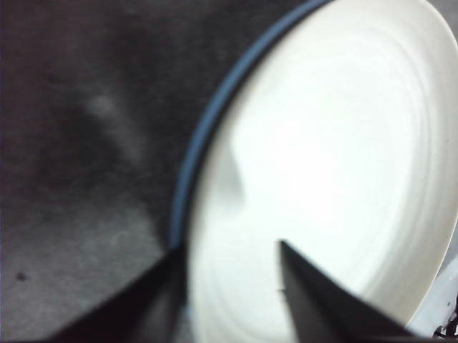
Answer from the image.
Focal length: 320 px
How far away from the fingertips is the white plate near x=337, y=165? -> approx 3.1 in
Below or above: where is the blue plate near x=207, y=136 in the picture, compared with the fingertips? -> In the picture, the blue plate near x=207, y=136 is above the fingertips.
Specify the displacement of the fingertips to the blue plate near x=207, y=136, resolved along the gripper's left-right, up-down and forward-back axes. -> Move 0.5 in left, 1.4 in up and 1.1 in forward.
